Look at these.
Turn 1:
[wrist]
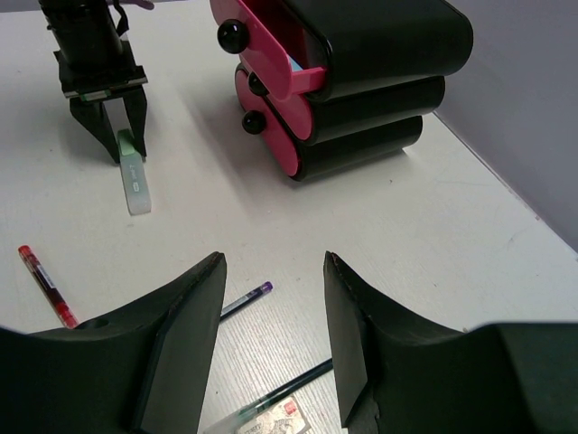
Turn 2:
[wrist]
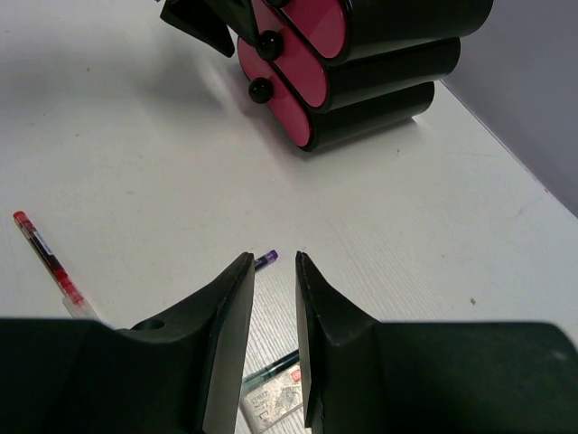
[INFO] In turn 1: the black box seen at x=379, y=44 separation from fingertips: 27.1 centimeters
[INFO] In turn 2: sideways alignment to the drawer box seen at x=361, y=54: right: 7.1 centimeters
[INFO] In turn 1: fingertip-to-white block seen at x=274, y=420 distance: 20.0 centimeters
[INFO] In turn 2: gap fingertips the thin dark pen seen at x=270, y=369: 18.4 centimeters
